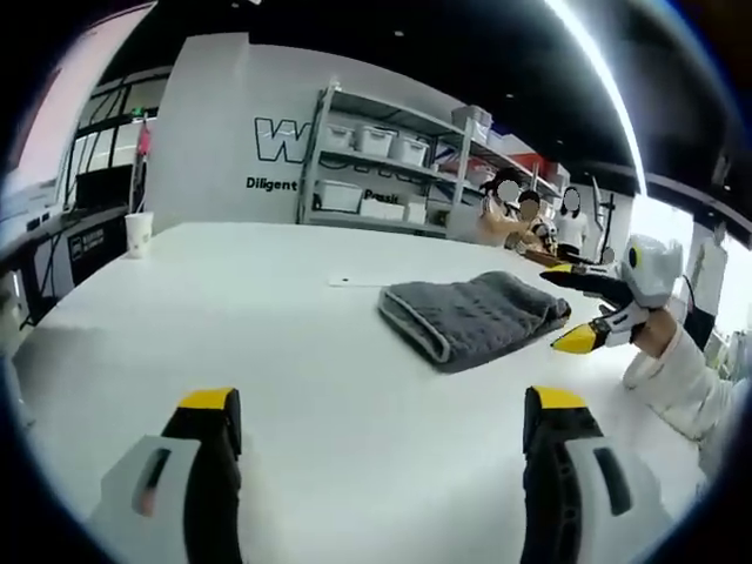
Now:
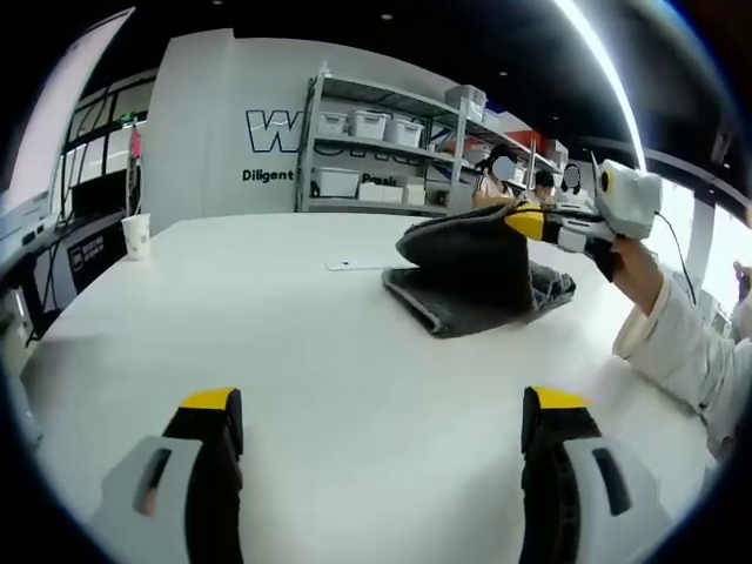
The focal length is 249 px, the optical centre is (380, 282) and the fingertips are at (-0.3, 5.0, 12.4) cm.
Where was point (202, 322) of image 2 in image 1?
[201, 324]
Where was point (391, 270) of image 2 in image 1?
[392, 289]
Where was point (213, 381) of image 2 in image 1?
[211, 381]
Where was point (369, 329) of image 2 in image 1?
[368, 346]
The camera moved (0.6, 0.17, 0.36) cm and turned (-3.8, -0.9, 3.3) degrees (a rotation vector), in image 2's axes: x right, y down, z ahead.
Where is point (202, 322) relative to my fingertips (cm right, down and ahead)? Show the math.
Match in image 1: (201, 324)
Lens distortion: too large to triangulate
Estimated depth ≈ 20.0 cm
Right of the camera ≈ -17.8 cm
Down from the camera ≈ 4.1 cm
From the fingertips = (right, down, depth) - fingertips = (-17.8, 4.1, 20.0) - (-0.3, 5.0, 12.4) = (-17.5, -0.9, 7.6) cm
Between the fingers? no
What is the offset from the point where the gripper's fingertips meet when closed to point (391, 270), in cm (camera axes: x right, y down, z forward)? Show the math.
Match in image 1: (392, 289)
Lens distortion: small
Without the rotation = (392, 289) rotated by (3.8, 0.9, -3.3) degrees = (396, 272)
Shift in x = 396 - 391 = 5 px, too small to triangulate
Estimated depth ≈ 35.2 cm
Right of the camera = (x - centre x) · depth / focal length = (391 - 380) · 35.2 / 249 = 1.6 cm
Down from the camera = (y - centre y) · depth / focal length = (270 - 282) · 35.2 / 249 = -1.7 cm
From the fingertips = (right, down, depth) - fingertips = (1.6, -1.7, 35.2) - (-0.3, 5.0, 12.4) = (1.9, -6.7, 22.8) cm
Between the fingers? no
